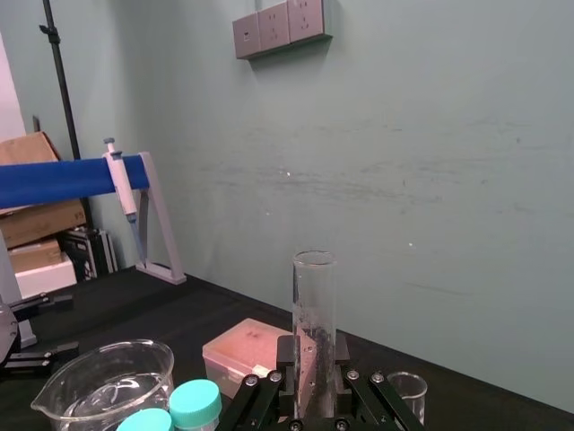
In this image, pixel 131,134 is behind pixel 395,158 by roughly 66cm.
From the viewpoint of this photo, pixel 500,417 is 36cm away.
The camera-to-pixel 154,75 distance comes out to 118cm.
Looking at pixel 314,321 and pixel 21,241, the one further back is pixel 21,241.
